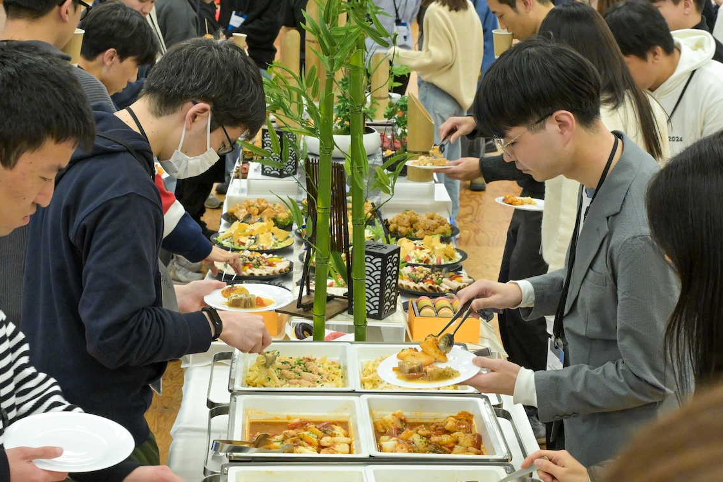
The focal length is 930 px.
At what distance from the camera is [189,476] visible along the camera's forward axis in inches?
80.5

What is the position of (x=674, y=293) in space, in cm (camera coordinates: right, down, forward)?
(57, 10, 171)

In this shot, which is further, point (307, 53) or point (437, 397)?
point (307, 53)

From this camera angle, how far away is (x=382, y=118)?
4.95m

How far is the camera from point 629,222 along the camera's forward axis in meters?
1.77

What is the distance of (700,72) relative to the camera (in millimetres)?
3168

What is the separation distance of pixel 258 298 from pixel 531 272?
1360mm

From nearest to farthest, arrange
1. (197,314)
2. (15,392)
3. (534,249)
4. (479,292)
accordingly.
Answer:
(15,392) → (197,314) → (479,292) → (534,249)

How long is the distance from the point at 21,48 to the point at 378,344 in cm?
116

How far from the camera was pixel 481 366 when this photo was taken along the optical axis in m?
1.99

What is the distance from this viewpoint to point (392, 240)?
11.7ft

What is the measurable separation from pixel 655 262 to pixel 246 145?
1.00 m

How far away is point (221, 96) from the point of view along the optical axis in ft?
6.56

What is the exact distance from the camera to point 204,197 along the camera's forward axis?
18.3ft

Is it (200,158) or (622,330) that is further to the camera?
(200,158)

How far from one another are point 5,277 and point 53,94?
1297 millimetres

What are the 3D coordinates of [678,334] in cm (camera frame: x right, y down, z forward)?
(49, 14, 144)

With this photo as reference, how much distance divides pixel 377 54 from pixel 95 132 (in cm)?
329

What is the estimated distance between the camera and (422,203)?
13.3ft

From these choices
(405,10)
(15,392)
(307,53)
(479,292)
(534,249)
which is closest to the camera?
(15,392)

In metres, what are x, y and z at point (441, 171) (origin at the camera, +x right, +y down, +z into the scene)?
(0.32, -0.27, 3.68)

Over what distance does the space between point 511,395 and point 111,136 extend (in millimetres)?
1090

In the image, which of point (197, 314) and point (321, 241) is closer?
point (197, 314)
